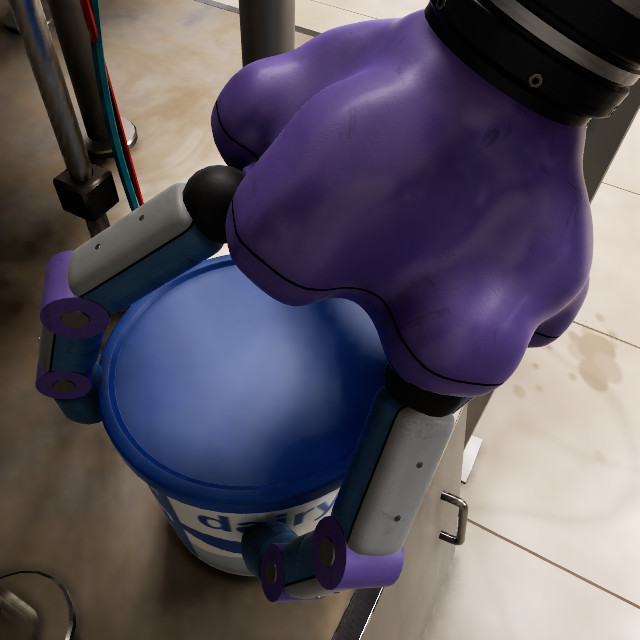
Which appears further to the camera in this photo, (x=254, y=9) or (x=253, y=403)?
(x=254, y=9)

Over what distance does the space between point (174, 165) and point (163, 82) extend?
142 millimetres

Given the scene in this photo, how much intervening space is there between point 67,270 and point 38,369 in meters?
0.05

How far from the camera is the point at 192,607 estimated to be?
307mm

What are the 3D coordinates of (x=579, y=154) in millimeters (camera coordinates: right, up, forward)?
(69, 44, 158)

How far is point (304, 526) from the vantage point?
0.26 m

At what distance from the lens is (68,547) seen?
323mm

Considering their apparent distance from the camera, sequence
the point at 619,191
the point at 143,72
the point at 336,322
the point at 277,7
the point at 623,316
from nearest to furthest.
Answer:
the point at 336,322, the point at 277,7, the point at 143,72, the point at 623,316, the point at 619,191

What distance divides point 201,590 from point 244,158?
23.5 centimetres

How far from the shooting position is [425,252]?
0.15m

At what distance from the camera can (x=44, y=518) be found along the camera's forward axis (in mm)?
332

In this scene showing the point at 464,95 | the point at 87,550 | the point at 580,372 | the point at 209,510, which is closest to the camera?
the point at 464,95

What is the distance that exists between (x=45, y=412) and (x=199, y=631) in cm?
16.6

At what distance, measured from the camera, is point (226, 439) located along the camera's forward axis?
0.730 feet

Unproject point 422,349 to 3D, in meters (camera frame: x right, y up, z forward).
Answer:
(0.026, -0.007, 0.150)

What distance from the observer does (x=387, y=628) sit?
2.246ft

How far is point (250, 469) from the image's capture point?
0.21 m

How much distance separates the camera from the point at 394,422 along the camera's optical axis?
0.543 ft

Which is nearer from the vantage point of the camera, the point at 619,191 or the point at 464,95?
the point at 464,95

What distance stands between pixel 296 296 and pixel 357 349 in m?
0.10

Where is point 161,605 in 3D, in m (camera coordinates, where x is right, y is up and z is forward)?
(-0.082, -0.148, 0.307)

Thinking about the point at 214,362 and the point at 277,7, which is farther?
the point at 277,7

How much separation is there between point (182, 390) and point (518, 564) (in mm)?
1039
